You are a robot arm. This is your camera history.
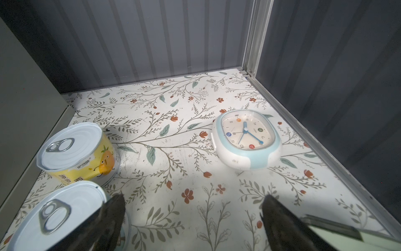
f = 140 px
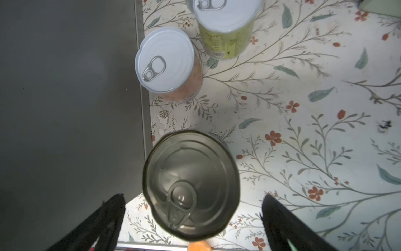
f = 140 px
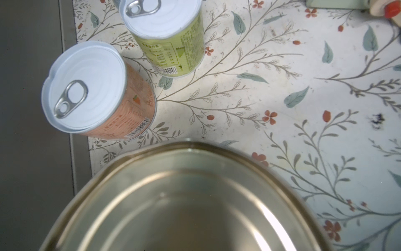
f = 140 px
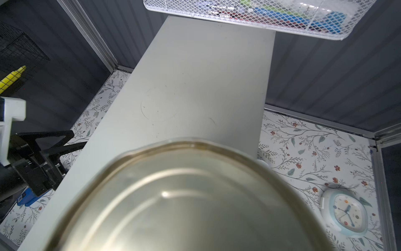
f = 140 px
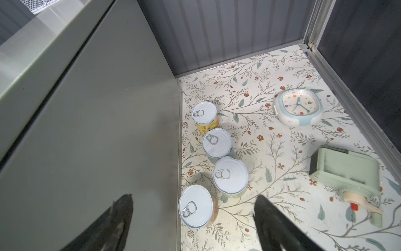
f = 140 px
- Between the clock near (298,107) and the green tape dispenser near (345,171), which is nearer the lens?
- the green tape dispenser
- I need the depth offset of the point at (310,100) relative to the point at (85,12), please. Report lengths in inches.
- It's 7.2 inches farther away.
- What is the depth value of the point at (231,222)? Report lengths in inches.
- I'd say 12.2 inches.
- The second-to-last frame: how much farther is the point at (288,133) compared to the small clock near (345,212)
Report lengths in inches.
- It's 5.4 inches farther away.
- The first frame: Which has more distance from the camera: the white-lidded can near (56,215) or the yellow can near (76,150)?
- The yellow can is farther.
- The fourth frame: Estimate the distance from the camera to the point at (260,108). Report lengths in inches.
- Somewhere near 7.3 inches.
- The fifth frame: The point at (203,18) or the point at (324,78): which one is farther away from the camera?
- I think the point at (203,18).
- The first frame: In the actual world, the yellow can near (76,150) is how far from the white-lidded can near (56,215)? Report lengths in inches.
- Approximately 2.9 inches.
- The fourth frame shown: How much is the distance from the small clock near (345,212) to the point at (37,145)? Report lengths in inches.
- Somewhere around 30.1 inches.
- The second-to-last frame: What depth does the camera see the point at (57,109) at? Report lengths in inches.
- It's 23.4 inches away.
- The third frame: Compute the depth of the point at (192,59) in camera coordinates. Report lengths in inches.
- It's roughly 6.0 inches from the lens.
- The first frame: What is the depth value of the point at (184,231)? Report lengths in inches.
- 6.5 inches.
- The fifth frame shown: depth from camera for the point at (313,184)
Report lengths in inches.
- That's 11.8 inches.
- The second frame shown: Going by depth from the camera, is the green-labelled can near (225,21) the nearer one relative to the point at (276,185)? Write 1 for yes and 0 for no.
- 1
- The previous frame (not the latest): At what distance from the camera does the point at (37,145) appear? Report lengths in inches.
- 11.0 inches or so.
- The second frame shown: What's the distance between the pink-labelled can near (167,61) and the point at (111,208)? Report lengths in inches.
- They're about 5.6 inches apart.
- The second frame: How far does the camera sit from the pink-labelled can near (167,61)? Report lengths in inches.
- Estimated at 6.5 inches.
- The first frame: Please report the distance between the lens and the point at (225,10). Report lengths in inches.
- It's roughly 14.8 inches from the lens.
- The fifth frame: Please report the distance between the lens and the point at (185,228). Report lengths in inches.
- It's about 13.0 inches away.
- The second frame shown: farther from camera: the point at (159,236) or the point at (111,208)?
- The point at (159,236) is the more distant one.
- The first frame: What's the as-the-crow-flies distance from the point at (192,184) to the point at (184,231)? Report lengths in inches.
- My estimate is 2.1 inches.
